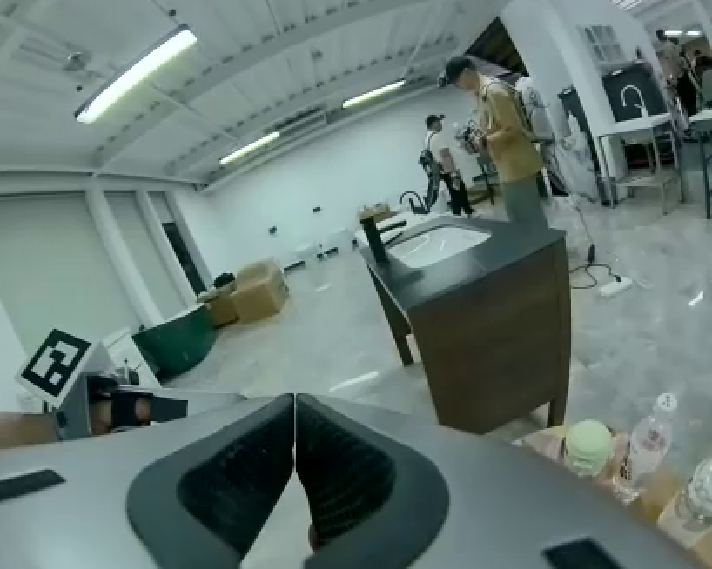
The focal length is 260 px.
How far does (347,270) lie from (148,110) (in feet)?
11.174

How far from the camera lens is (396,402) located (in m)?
1.311

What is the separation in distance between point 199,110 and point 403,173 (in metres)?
3.711

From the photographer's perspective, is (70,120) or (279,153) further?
(279,153)

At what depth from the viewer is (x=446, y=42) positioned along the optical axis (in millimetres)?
3324

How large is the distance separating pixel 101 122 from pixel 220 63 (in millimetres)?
1436

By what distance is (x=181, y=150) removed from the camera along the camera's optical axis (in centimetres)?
334.8

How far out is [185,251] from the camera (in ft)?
13.571

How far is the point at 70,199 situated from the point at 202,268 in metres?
2.607

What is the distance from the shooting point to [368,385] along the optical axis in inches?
59.27

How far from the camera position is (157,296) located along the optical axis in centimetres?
307.6

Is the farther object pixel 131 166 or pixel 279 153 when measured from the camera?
pixel 279 153

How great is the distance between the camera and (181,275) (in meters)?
3.578

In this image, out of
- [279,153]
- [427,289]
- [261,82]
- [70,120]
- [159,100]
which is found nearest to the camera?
[427,289]

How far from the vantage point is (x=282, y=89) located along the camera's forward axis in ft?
10.197

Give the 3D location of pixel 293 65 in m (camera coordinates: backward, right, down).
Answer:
(-2.624, -0.665, -2.763)

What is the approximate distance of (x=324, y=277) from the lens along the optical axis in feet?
13.609

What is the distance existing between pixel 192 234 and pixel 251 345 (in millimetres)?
2917

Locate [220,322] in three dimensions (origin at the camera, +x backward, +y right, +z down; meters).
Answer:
(-3.552, -1.996, 0.599)

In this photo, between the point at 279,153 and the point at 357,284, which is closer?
the point at 357,284

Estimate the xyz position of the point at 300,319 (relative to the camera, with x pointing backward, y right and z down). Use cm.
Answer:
(-285.9, -60.8, 39.2)

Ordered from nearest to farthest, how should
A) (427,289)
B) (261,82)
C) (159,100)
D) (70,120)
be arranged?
(427,289)
(70,120)
(159,100)
(261,82)

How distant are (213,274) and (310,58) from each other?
3.950m
